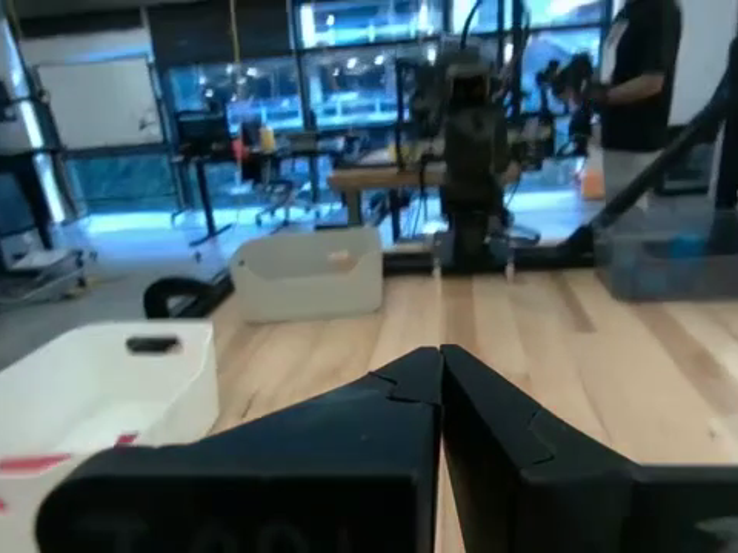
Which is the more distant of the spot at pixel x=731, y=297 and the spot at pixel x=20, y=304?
The spot at pixel x=20, y=304.
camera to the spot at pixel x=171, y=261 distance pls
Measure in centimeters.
About 365.3 cm.
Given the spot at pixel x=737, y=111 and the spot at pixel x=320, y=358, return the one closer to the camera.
The spot at pixel x=320, y=358.
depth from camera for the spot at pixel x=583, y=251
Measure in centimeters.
About 72.3 cm.
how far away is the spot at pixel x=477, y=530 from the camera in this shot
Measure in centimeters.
About 7.5 cm.
